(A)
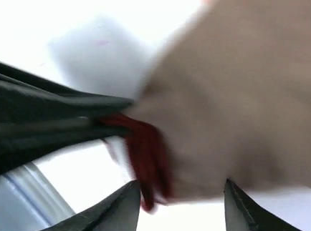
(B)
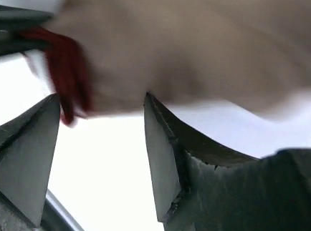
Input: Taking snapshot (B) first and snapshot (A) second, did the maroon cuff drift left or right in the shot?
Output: Right
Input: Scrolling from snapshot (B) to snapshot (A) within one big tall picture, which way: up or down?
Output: Up
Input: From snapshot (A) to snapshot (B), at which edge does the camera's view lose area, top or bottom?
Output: Top
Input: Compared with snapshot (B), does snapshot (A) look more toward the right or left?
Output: Left
